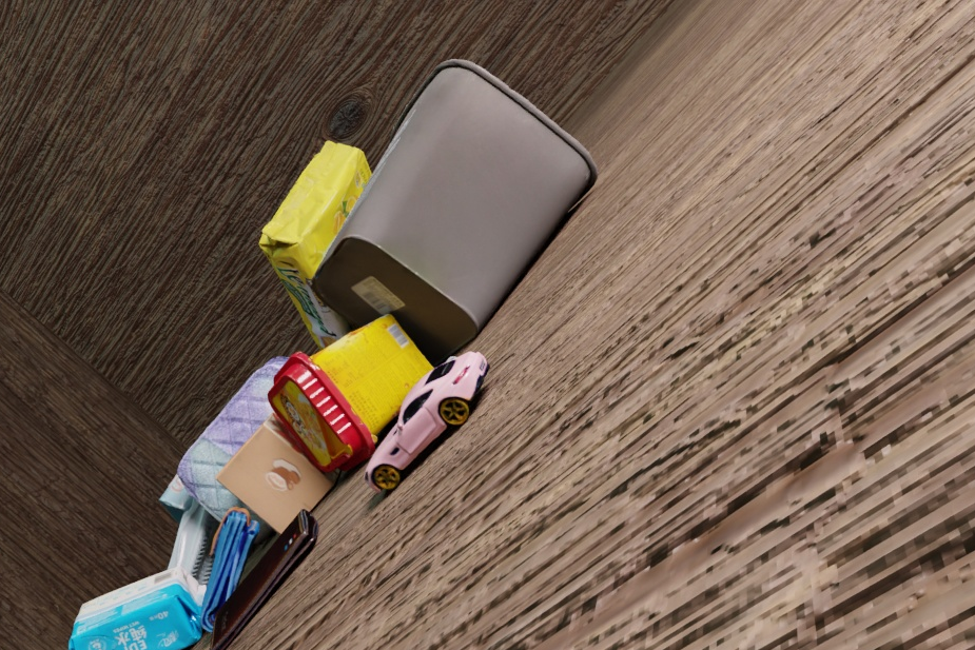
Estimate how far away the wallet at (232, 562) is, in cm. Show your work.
Edge pixels: (247, 511), (200, 627)
Real size ~ 11.8 cm
Size in the image = sqrt((247 - 200)**2 + (627 - 511)**2) = 125 px
Focal length ~ 970 px
Depth = focal length * real size / size in the image = 970 * 11.8 / 125 = 91.6 cm
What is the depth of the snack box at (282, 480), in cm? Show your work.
Edge pixels: (242, 445), (313, 509)
Real size ~ 9.6 cm
Size in the image = sqrt((313 - 242)**2 + (509 - 445)**2) = 96 px
Depth = focal length * real size / size in the image = 970 * 9.6 / 96 = 97.0 cm
